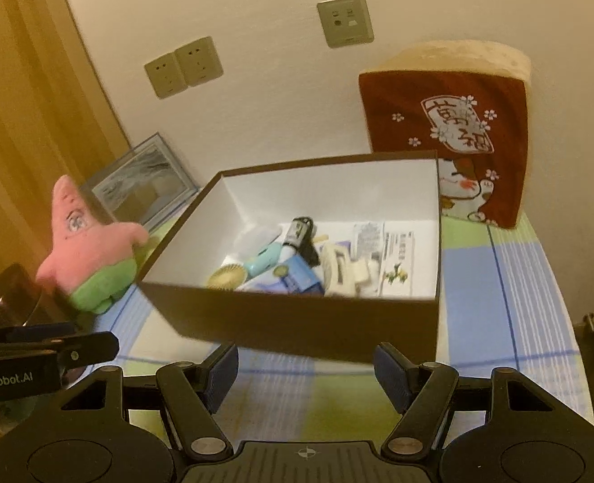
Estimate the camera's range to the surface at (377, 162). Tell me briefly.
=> Close to 43.8 centimeters.
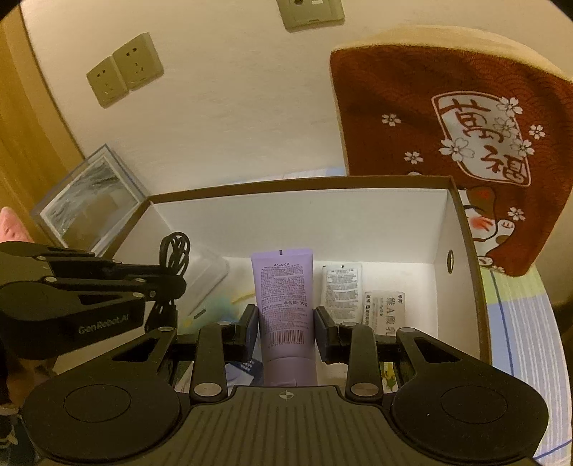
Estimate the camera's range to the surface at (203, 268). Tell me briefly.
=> Close to 36.0 centimeters.
